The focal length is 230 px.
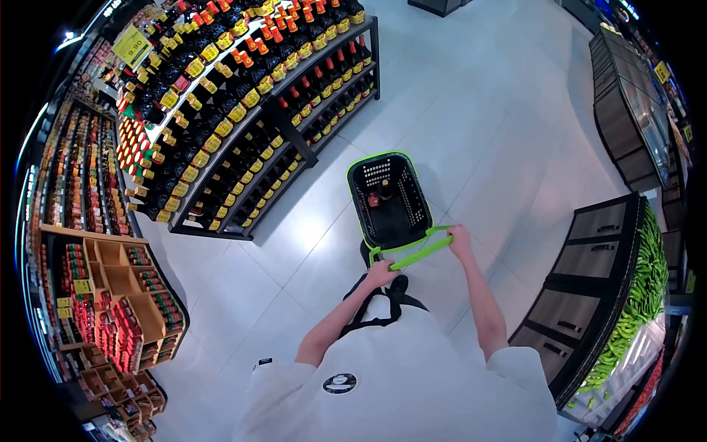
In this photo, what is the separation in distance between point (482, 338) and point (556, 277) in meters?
1.761

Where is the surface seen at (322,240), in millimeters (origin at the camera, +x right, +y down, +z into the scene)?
(-269, 166, 1632)

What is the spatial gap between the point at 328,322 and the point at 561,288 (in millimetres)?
1979

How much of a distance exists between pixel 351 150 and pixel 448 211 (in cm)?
91.3

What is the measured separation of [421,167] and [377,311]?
156.3 centimetres

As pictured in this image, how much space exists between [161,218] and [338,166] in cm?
128.7

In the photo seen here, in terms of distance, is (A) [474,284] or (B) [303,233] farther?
(B) [303,233]

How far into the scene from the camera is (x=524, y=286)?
1.520 meters

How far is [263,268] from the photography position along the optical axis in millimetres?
1642

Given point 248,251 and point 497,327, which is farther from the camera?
point 248,251

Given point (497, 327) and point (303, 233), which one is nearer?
point (497, 327)

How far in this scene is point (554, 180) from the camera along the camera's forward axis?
1.406 meters

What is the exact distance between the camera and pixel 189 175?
2.607 ft

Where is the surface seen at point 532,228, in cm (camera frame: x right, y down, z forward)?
(152.7, 10.2, 155.7)

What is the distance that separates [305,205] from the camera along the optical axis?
1661 millimetres

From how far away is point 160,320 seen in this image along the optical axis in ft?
4.225

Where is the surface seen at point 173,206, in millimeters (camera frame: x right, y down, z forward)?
(-854, -51, 777)

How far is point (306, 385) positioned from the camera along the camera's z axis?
0.238 m

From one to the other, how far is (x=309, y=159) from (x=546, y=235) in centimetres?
214.9

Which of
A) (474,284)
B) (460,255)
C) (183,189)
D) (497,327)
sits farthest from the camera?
(183,189)

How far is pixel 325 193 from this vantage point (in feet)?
5.463

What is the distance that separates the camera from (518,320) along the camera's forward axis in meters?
1.434

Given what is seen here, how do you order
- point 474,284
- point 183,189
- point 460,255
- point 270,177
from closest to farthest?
1. point 474,284
2. point 460,255
3. point 183,189
4. point 270,177
